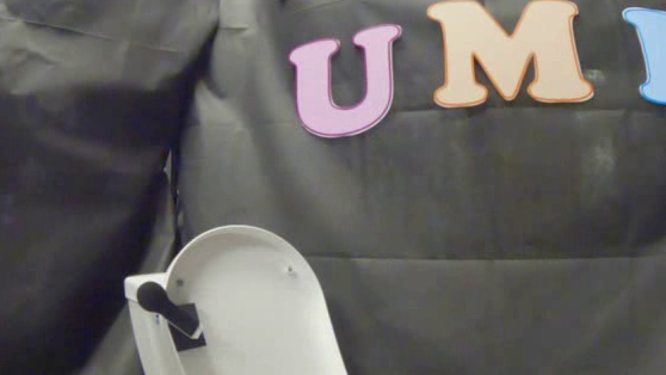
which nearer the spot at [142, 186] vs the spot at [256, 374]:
The spot at [256, 374].
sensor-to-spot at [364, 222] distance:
87.7 cm.
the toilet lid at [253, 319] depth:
62.5 cm.
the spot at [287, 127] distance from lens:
97.8 cm.
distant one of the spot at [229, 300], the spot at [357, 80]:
The spot at [357, 80].
